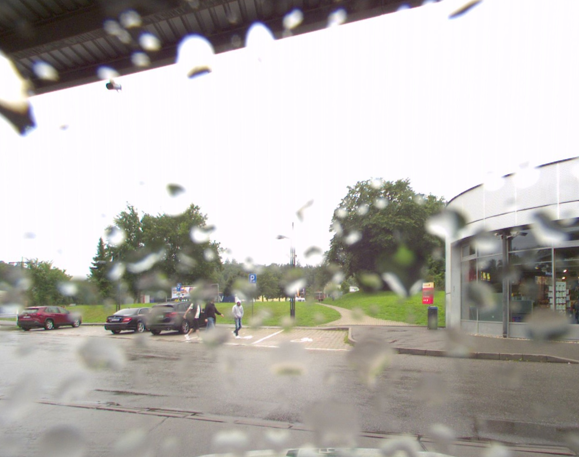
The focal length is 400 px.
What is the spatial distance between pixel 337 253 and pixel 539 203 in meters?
34.5

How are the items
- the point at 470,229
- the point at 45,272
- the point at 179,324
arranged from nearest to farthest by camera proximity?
1. the point at 470,229
2. the point at 179,324
3. the point at 45,272

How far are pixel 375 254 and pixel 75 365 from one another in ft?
121

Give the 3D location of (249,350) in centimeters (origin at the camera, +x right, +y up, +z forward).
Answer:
(-126, -381, 1242)

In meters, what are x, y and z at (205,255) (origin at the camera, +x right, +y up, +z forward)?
(-11.02, -3.71, 54.10)

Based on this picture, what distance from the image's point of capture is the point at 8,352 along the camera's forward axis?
13.1m

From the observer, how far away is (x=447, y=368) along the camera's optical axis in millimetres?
8158

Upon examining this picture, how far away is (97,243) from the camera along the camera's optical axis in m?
49.5

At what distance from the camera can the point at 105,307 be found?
43044 millimetres

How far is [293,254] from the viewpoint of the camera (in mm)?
23504

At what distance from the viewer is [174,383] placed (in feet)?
24.4

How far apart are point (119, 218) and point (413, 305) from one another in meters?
44.8

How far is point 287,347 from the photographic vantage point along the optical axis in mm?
13370

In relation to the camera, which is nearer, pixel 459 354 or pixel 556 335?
pixel 459 354

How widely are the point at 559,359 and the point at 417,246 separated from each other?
3579 cm

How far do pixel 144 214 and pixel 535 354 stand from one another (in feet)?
161

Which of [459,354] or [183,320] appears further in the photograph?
[183,320]

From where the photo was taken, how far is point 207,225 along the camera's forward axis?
56327 millimetres

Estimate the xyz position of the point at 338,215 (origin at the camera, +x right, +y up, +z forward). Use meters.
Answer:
(5.16, 1.21, 42.25)

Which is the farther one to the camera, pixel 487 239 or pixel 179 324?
pixel 179 324

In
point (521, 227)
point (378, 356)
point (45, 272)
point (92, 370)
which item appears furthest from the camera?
point (45, 272)

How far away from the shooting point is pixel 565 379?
22.5 feet

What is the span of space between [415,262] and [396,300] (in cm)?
1160
